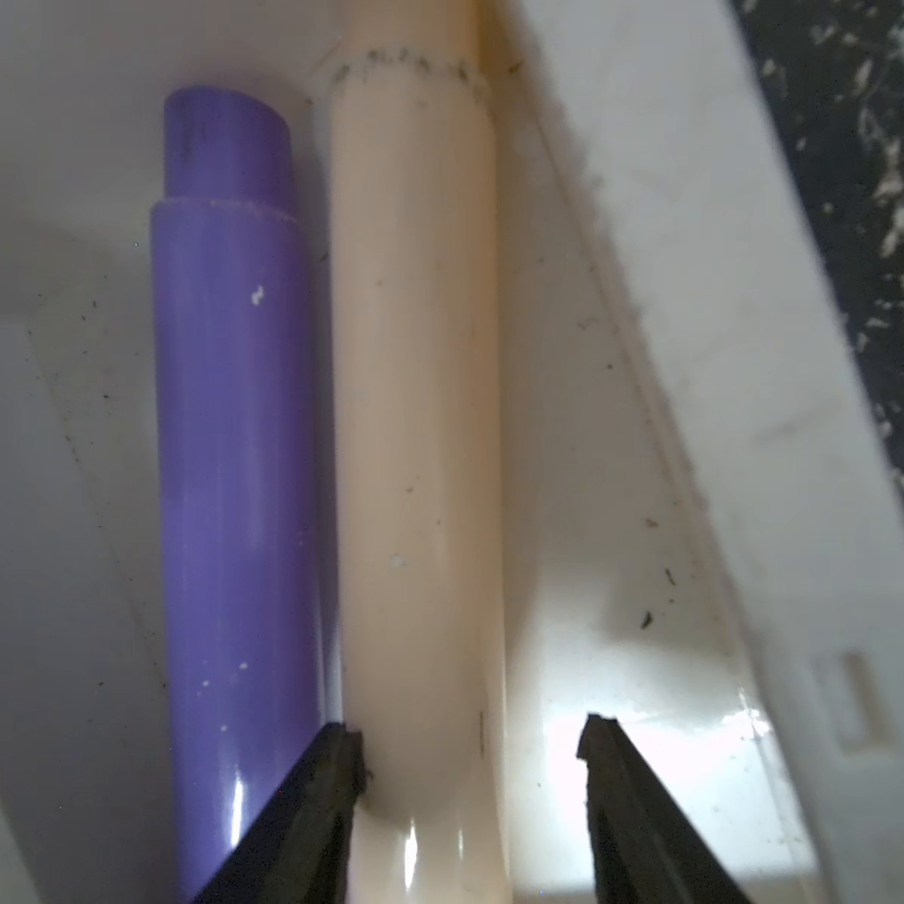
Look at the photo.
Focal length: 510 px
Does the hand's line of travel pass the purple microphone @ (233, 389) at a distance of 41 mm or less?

No

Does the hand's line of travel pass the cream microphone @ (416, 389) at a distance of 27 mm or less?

No

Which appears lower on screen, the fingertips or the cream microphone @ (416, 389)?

In the photo, the fingertips appear lower than the cream microphone @ (416, 389).

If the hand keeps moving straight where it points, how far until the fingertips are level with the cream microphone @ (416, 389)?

17 mm along the approach axis.

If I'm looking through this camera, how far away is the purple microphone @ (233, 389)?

Depth: 101 mm.

